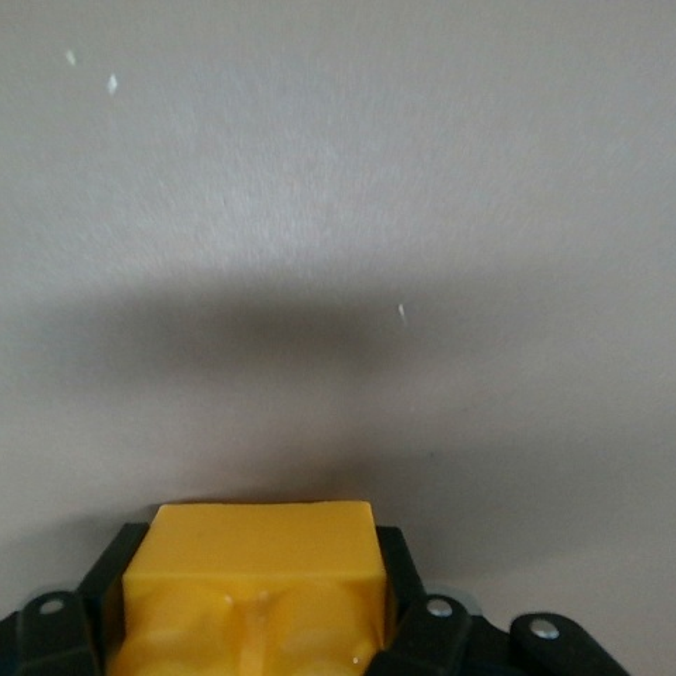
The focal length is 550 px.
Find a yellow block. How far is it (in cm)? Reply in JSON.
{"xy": [240, 590], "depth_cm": 12.6}
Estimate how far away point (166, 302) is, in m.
0.155
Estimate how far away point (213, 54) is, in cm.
14.7
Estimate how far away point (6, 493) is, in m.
0.161
